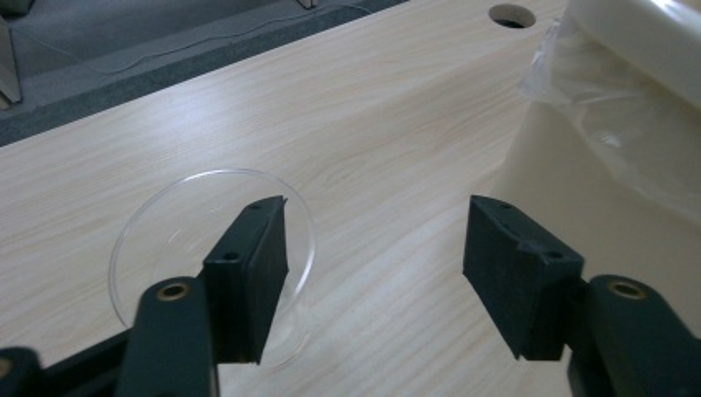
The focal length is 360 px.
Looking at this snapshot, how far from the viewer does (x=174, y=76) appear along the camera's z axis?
1338mm

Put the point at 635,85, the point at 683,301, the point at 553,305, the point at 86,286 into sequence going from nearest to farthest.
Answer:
the point at 553,305
the point at 635,85
the point at 683,301
the point at 86,286

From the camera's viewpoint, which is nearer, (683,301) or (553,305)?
(553,305)

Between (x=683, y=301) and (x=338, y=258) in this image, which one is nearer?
(x=683, y=301)

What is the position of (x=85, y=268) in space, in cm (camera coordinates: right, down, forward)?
(-16.3, 4.3, 21.9)

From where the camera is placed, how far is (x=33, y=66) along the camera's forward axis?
1364mm

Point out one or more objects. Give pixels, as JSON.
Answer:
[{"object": "clear round disc", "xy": [167, 224]}, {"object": "clear plastic liner", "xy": [614, 124]}]

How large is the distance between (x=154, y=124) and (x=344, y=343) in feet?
0.752

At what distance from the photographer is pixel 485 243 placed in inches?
3.65

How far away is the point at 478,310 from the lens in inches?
8.12

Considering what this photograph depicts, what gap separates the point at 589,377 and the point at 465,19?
1.303 ft

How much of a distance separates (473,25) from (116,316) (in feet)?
1.311

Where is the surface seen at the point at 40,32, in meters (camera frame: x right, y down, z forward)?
(-1.298, -0.698, 1.493)

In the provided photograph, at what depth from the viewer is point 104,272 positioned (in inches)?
8.57

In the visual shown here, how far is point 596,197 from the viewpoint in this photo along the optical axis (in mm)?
151

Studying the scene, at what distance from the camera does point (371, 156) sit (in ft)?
0.888

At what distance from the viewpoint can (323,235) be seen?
232 millimetres

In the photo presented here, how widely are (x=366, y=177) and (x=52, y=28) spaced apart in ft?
6.300
